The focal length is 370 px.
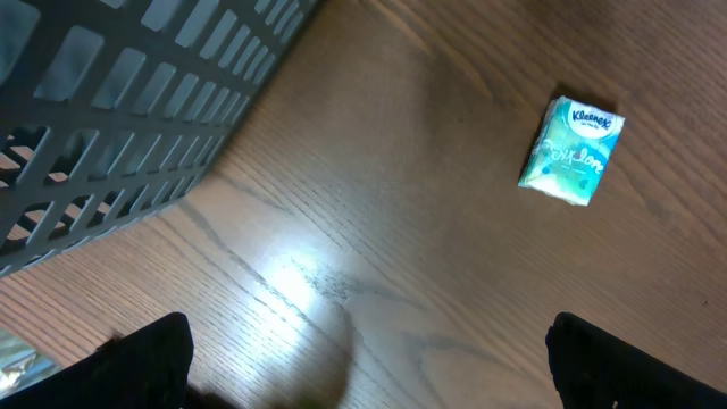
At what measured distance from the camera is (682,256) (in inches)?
12.36

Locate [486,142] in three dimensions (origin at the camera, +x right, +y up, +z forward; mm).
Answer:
(103, 54, 315)

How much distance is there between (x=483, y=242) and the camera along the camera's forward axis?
32.4 cm

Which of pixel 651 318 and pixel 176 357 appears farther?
pixel 651 318

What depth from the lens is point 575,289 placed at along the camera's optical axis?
0.323m

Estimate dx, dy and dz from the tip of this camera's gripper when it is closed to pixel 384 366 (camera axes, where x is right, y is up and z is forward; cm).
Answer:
(1.8, -11.6, 24.7)

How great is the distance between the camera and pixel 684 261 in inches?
12.38

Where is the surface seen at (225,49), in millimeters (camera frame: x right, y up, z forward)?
(-79, 88, 206)

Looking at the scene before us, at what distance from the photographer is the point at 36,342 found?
363 millimetres

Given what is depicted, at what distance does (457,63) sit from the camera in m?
0.310

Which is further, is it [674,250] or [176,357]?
[674,250]

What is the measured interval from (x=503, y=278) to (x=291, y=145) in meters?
0.222

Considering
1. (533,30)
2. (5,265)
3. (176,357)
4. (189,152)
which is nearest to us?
(176,357)

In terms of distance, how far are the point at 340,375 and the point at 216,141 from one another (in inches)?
9.35

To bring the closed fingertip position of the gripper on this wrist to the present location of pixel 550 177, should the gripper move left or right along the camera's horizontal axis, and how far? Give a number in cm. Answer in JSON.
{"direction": "right", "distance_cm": 14.4}

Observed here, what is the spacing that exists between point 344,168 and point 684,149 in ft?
0.939

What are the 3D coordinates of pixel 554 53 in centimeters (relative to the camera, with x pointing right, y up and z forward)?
(15.7, 12.6, 30.4)

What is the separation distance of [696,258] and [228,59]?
1.313 ft

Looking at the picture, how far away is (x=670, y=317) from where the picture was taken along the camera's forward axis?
1.050 ft

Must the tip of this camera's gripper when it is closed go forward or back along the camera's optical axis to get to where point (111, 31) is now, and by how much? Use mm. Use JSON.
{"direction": "forward", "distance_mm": 30}

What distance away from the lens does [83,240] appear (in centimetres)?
20.0

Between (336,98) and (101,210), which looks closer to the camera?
(101,210)

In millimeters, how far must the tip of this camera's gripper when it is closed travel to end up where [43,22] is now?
123

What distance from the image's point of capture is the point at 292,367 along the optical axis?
348 millimetres

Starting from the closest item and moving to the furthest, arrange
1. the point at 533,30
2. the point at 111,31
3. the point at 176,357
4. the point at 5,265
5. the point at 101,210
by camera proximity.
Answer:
the point at 176,357 < the point at 111,31 < the point at 5,265 < the point at 101,210 < the point at 533,30

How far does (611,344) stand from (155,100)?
0.199 meters

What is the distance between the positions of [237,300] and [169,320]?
27.5 centimetres
